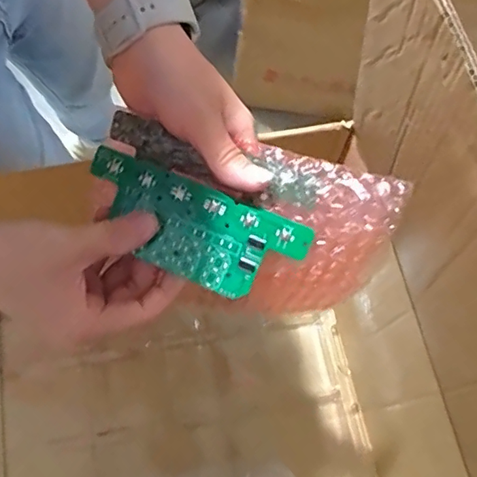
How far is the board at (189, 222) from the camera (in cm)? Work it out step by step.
Edges: (90, 168), (305, 256)
Real size ≈ 13.6 cm
Size in pixels = sqrt((305 - 90)^2 + (256 - 168)^2) = 232 px
Focal length ≈ 510 px
Distance from the camera = focal length * real size / size in pixels = 510 * 13.6 / 232 = 29.9 cm
